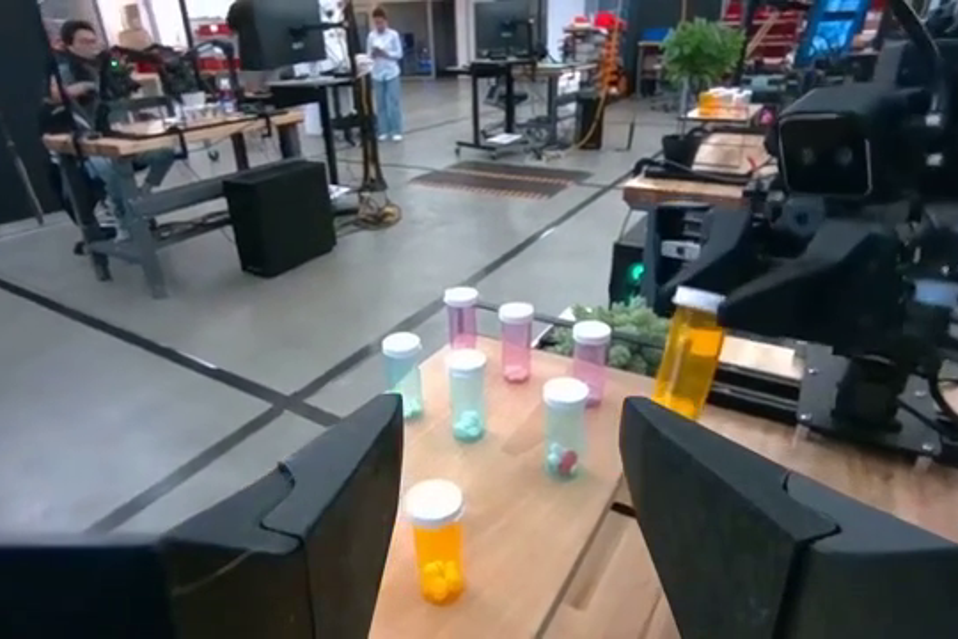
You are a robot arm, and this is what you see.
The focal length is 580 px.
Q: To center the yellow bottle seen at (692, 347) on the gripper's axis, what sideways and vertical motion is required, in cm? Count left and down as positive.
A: [-9.1, +4.4]
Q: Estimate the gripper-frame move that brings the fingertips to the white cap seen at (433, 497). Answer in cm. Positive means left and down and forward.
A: [+2.8, +11.5, +13.1]
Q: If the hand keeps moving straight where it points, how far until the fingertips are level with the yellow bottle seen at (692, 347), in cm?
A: 14.7
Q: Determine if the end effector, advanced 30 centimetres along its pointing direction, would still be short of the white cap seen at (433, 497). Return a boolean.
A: false
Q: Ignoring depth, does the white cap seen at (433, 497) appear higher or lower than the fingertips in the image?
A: lower
